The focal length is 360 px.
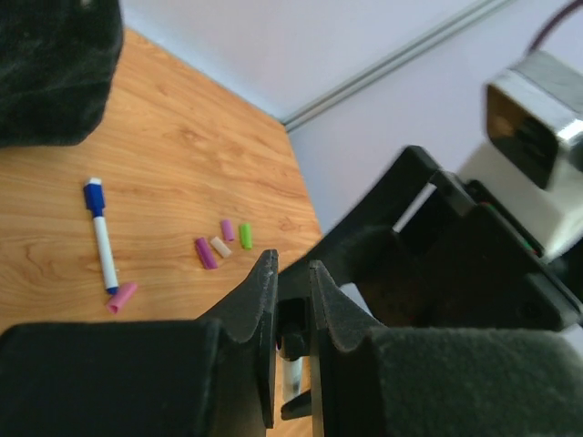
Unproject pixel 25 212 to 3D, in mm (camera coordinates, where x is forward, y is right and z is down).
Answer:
(277, -215, -7)

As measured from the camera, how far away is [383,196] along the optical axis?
18.6cm

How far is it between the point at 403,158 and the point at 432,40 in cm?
72.5

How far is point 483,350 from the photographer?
3.3 cm

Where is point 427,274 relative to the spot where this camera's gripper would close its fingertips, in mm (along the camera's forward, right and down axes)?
(34, 68, 9)

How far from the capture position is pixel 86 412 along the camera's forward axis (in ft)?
0.10

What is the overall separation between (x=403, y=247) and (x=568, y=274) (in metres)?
0.10

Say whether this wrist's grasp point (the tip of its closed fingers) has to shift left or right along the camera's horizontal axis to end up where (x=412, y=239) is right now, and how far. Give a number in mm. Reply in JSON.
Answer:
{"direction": "right", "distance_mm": 65}

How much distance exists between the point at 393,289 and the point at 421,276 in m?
0.02

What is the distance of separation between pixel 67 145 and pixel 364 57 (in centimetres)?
67.9

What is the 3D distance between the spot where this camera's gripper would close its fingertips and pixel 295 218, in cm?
56.5

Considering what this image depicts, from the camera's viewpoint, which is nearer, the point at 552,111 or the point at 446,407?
the point at 446,407

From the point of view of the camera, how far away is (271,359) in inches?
3.46

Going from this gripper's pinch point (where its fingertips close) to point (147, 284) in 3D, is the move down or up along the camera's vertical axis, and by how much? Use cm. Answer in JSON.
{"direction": "down", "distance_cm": 4.3}

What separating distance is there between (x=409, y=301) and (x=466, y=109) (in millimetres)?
678

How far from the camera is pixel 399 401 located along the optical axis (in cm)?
3.1

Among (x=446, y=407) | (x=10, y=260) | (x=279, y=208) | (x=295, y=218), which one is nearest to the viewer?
(x=446, y=407)

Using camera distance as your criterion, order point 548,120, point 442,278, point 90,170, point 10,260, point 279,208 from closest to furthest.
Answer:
point 548,120
point 442,278
point 10,260
point 90,170
point 279,208

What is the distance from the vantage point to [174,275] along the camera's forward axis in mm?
383

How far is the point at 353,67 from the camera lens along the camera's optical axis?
79.9 cm

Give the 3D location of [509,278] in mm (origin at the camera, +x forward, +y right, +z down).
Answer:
(150, 91, 24)

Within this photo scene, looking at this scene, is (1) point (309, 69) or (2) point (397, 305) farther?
(1) point (309, 69)

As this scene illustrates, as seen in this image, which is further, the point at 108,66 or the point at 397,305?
the point at 108,66

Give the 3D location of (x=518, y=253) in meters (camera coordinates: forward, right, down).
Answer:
(0.148, 0.093, 0.013)

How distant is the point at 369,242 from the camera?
19.6 centimetres

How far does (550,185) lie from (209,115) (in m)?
0.53

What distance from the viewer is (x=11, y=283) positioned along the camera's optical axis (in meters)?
0.25
